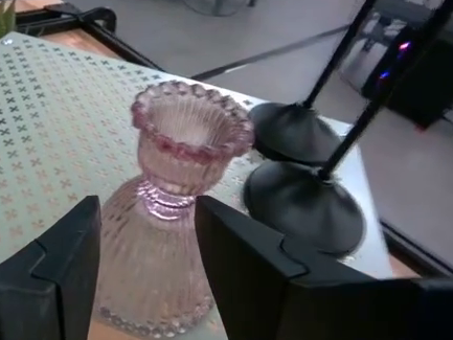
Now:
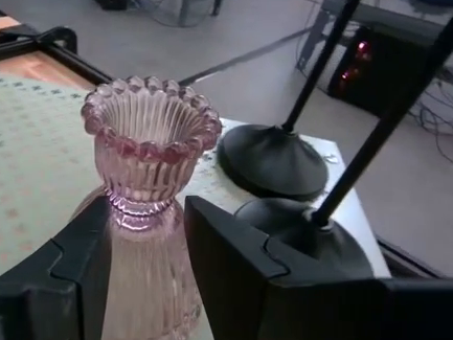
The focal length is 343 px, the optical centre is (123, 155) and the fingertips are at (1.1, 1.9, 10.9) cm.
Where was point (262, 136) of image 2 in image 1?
[283, 111]
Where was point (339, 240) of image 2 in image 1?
[340, 194]
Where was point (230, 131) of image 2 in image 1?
[256, 106]
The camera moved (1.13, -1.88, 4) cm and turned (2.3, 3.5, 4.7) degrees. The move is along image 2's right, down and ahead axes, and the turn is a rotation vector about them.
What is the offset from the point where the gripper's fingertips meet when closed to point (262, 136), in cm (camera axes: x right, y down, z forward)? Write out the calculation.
In image 1: (283, 111)
Lens distortion: small
With the camera's turn undone = (283, 111) rotated by (-2.3, -3.5, -4.7) degrees = (254, 114)
Disparity in y = 114 - 136 = -22 px
Pixels from centre = 114 - 155 = -41 px
Depth = (focal length * move down - pixels from centre * move ahead) / disparity = (343 * (-1.88) - (-41) * 4) / (-22) = (-644.84 - (-164)) / (-22) = -480.84 / (-22) = 21.9 cm
Right of the camera = (x - centre x) * depth / focal length = (262 - 123) * 21.9 / 343 = 8.9 cm
Down from the camera = (y - centre y) * depth / focal length = (136 - 155) * 21.9 / 343 = -1.2 cm
From the fingertips = (right, down, depth) - fingertips = (8.9, -1.2, 21.9) - (1.1, 1.9, 10.9) = (7.8, -3.1, 11.0) cm
Between the fingers? no
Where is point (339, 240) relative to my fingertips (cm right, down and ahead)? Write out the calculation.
In image 1: (340, 194)
Lens distortion: small
With the camera's turn undone = (340, 194) rotated by (-2.3, -3.5, -4.7) degrees = (315, 190)
Disparity in y = 190 - 240 = -50 px
Pixels from centre = 190 - 155 = 35 px
Depth = (focal length * move down - pixels from centre * move ahead) / disparity = (343 * (-1.88) - 35 * 4) / (-50) = (-644.84 - 140) / (-50) = -784.84 / (-50) = 15.7 cm
Right of the camera = (x - centre x) * depth / focal length = (339 - 123) * 15.7 / 343 = 9.9 cm
Down from the camera = (y - centre y) * depth / focal length = (240 - 155) * 15.7 / 343 = 3.9 cm
From the fingertips = (right, down, depth) - fingertips = (9.9, 3.9, 15.7) - (1.1, 1.9, 10.9) = (8.8, 2.0, 4.8) cm
Between the fingers? no
